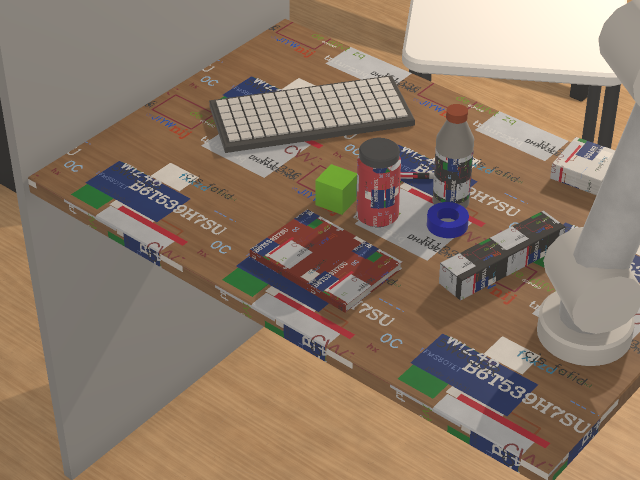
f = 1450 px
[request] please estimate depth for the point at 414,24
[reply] About 2.90 meters.
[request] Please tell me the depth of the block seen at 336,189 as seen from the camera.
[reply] About 2.07 meters.
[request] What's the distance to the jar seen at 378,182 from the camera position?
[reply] About 2.01 meters.
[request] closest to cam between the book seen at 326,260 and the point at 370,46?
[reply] The book seen at 326,260.
